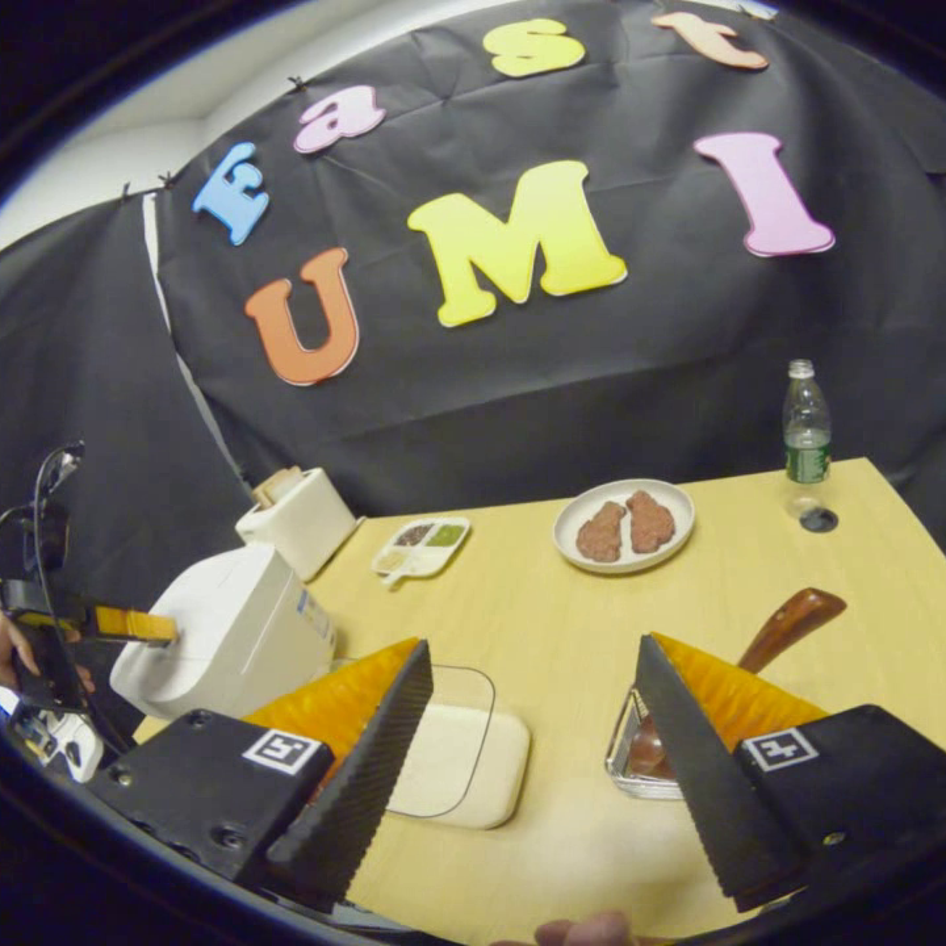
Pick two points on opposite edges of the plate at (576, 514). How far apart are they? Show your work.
Actual size ≈ 19.7 cm
Edge pixels: (553, 526), (693, 526)
Apparent size = 693 - 553 = 140 px
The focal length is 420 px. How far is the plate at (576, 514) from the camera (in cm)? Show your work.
Depth = focal length * actual size / apparent size = 420 * 19.7 / 140 = 59.1 cm
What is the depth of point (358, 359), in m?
0.772
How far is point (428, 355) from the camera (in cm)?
74.9
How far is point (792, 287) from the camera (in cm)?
53.9
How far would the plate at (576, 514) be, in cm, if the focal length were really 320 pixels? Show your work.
Depth = focal length * actual size / apparent size = 320 * 19.7 / 140 = 45.0 cm
